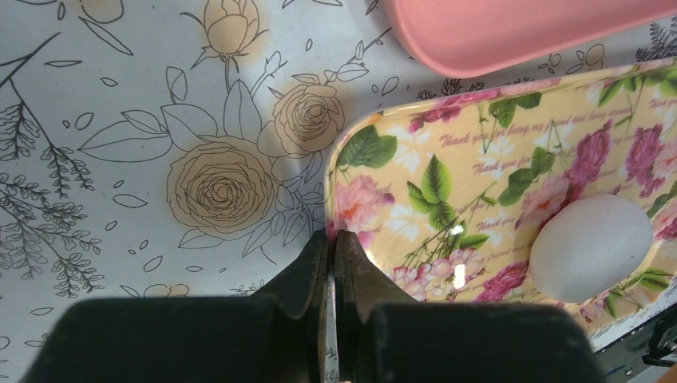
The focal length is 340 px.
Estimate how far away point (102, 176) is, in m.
0.11
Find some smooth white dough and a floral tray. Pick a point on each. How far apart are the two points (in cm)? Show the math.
Smooth white dough: at (593, 241), depth ≈ 18.8 cm
Floral tray: at (459, 167), depth ≈ 15.8 cm
Difference in the image plane ≈ 9.4 cm
Depth difference = 18.8 − 15.8 = 3.0 cm
Distance = √(difference in the image plane² + depth difference²) = √(9.4² + 3.0²) = 9.9 cm
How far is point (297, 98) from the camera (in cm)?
12.0
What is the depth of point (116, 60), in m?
0.10
